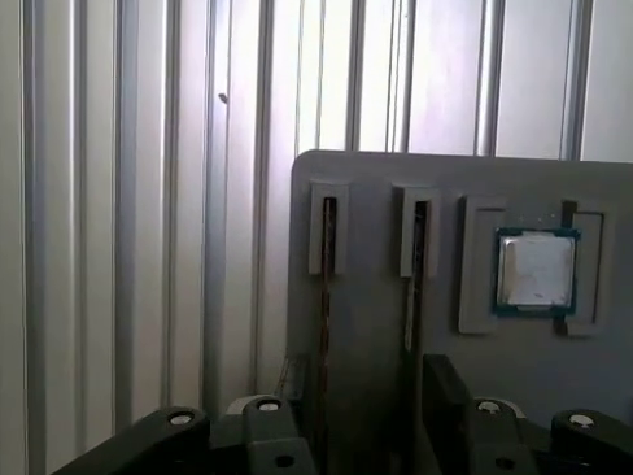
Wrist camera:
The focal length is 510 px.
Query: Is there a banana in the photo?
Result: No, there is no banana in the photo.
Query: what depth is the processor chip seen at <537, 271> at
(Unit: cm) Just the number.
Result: 21.1
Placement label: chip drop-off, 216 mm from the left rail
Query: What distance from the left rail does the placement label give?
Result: 216 mm
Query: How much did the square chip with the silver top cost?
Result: The photo can't tell us how much the chip cost.
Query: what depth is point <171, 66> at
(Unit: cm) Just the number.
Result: 22.2
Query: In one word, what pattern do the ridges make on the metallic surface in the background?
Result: Stripes
